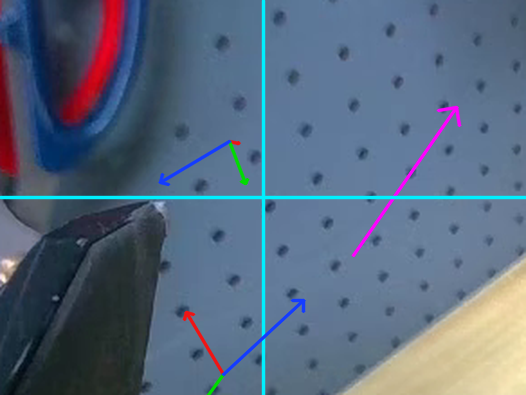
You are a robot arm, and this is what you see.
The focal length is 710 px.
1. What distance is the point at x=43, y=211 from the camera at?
~0.22 meters
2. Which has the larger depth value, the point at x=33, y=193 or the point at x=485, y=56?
The point at x=485, y=56
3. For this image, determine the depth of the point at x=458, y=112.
~0.32 meters
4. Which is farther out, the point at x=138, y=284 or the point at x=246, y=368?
The point at x=246, y=368
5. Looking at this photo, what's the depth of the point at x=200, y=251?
~0.28 meters
